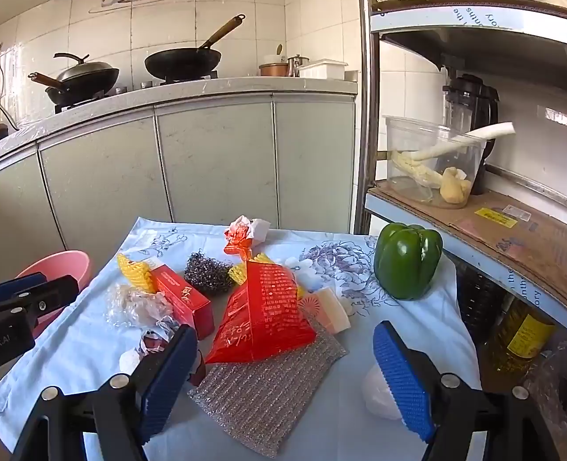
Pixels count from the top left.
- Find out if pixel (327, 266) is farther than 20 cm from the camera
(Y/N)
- Y
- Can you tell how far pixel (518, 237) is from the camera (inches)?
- 13.4 in
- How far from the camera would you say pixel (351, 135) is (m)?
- 1.080 m
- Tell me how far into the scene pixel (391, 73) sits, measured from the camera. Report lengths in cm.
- 81.8 cm
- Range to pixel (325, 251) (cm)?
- 38.3 cm
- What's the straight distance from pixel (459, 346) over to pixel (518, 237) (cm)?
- 28.4 cm
